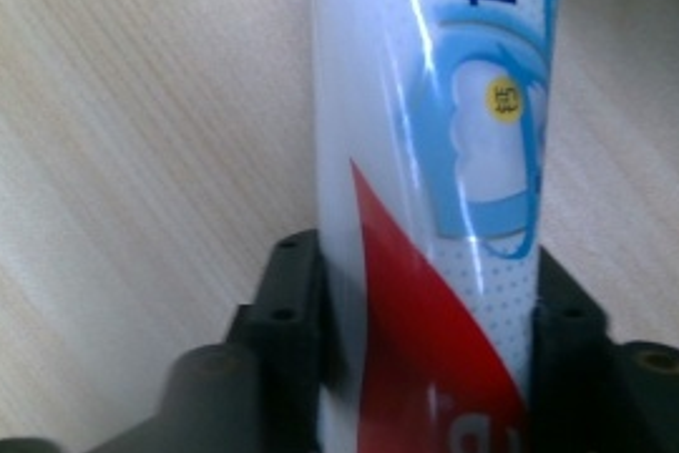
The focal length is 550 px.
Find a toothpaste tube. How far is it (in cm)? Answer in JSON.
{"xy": [433, 8], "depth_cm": 6.6}
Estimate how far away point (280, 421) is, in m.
0.073
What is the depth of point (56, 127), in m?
0.111
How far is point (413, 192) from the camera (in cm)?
6.8
